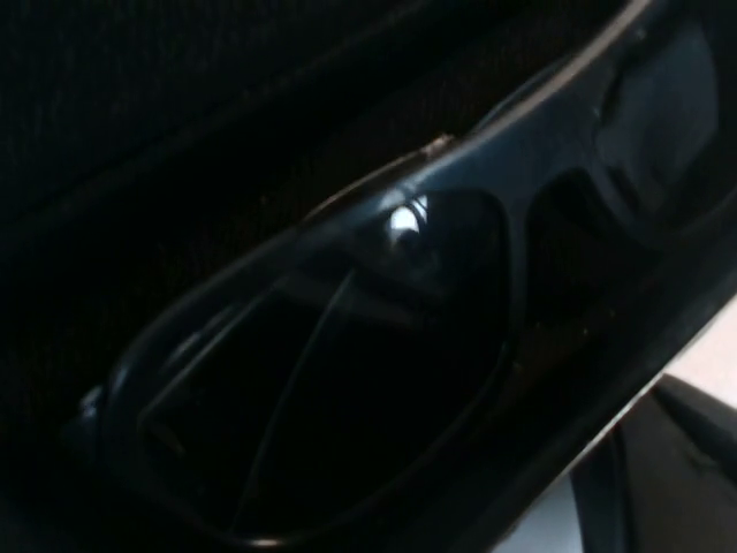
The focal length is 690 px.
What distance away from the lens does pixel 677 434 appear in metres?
0.090

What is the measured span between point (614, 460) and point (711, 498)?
0.68 inches

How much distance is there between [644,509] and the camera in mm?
72

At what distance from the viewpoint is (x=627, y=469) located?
84 millimetres

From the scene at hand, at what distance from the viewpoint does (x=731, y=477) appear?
8.2 centimetres

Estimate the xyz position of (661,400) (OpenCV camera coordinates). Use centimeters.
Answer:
(4.2, 1.6, 10.0)

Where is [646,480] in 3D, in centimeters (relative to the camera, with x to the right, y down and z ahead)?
(3.1, 2.2, 7.8)

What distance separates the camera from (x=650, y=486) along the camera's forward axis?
3.01 inches

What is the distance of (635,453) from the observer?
86mm

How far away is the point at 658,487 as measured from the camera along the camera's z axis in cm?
7.6

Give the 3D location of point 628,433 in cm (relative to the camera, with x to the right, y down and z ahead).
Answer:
(3.4, 1.9, 9.1)

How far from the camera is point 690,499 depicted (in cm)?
7.3

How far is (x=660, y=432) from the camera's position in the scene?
0.296ft
